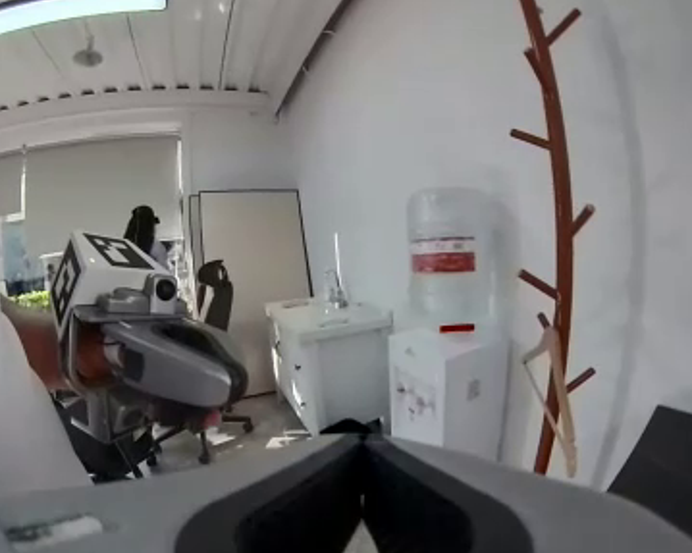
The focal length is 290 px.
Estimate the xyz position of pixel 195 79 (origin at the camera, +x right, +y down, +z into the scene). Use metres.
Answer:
(-1.504, -1.952, 2.448)

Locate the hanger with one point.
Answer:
[558,384]

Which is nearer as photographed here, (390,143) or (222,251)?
(390,143)

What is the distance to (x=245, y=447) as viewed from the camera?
1.581 meters

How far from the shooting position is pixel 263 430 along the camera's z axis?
1.768 metres

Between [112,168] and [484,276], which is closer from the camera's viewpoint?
[484,276]

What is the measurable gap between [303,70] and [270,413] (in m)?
2.854

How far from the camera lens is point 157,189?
2.647m

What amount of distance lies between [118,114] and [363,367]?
3355mm

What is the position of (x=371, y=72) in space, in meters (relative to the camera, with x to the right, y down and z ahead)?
(0.125, -1.123, 1.421)

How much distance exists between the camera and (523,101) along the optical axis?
2.305 feet

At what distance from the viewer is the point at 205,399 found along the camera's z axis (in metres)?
0.153

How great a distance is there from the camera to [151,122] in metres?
2.550

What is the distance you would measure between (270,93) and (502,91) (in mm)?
2844

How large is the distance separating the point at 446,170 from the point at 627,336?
805mm

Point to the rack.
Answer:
[561, 212]

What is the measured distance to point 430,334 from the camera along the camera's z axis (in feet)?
2.844

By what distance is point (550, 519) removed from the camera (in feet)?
0.141

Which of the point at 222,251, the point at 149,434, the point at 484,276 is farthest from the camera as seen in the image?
the point at 222,251
